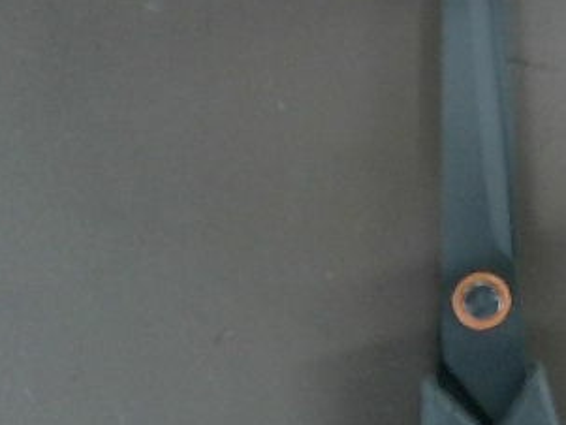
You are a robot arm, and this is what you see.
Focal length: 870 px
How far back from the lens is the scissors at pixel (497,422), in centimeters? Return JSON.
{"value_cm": 16.5}
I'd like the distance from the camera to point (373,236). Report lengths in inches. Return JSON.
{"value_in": 6.6}
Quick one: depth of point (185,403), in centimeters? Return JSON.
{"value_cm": 17.6}
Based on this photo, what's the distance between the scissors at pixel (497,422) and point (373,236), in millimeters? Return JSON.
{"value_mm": 44}
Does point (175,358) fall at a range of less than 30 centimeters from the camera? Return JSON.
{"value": true}
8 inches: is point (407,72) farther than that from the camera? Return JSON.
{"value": false}
